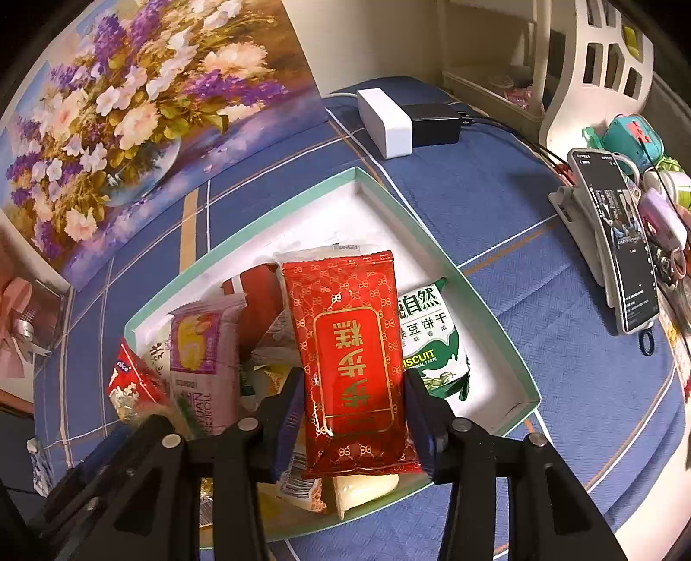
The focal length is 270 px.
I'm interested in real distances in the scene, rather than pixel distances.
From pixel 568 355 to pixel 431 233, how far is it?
15.1cm

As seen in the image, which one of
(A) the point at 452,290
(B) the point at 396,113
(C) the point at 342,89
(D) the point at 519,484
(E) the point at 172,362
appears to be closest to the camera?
(D) the point at 519,484

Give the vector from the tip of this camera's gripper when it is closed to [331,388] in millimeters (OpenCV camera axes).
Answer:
(-9, 1, -17)

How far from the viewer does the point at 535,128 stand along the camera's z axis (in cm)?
24.8

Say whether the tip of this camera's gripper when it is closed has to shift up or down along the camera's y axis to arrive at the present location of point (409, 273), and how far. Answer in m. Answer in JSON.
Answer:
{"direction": "up", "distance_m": 0.059}

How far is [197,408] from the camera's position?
128 millimetres

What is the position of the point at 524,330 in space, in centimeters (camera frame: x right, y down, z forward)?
(12.7, 2.0, 16.3)

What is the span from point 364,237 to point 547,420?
0.673 ft

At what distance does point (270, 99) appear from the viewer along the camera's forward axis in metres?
0.265

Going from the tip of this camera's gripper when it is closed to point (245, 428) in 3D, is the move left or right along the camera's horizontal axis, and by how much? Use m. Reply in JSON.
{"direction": "left", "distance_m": 0.035}

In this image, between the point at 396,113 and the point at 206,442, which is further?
the point at 396,113

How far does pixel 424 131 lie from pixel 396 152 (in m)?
0.042

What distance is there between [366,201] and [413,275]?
0.089m

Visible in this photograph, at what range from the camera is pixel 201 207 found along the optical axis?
0.982 ft

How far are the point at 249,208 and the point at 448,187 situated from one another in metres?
0.213

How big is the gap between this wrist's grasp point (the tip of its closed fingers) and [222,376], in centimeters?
7.6

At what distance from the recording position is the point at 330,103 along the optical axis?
0.335 meters

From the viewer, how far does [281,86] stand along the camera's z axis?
255mm

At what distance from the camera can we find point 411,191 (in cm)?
23.1

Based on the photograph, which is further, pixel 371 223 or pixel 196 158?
pixel 196 158

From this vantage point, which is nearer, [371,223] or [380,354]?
[380,354]

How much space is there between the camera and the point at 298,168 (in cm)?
28.0

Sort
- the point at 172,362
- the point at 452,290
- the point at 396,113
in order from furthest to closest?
1. the point at 396,113
2. the point at 452,290
3. the point at 172,362

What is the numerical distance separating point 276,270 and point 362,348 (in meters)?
0.117

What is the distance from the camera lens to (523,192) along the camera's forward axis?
8.15 inches

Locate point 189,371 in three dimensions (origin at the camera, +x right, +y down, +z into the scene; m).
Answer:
(-0.095, 0.040, 0.133)

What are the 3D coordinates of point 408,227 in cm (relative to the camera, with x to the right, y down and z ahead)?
(4.5, -5.8, 19.3)
